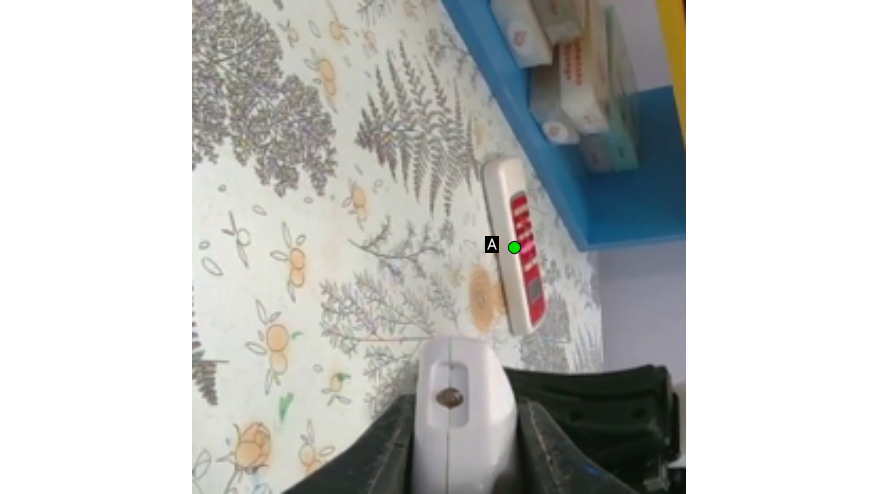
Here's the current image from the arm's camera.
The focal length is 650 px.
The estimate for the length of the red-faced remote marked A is 5.2 in.
